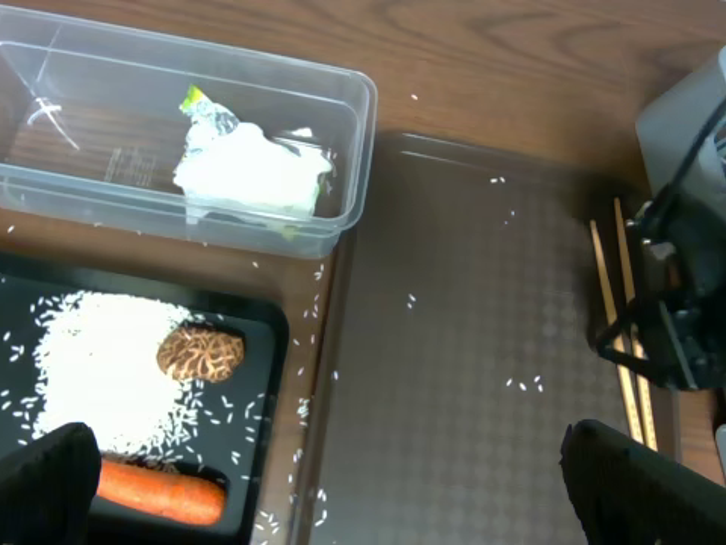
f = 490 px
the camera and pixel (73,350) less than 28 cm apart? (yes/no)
No.
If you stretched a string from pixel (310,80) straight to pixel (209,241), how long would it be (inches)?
About 6.0 in.
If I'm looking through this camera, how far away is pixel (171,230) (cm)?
About 38.5 cm.
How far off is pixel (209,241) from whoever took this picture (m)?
About 0.399 m.
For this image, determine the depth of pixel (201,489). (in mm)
About 330 mm.
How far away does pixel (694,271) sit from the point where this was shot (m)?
About 0.326 m.
